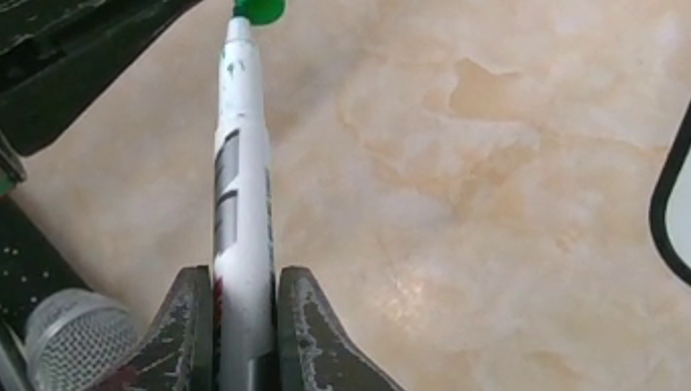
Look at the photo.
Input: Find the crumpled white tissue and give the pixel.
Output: No crumpled white tissue in view
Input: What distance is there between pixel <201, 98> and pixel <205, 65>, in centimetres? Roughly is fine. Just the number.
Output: 2
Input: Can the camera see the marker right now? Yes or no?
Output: Yes
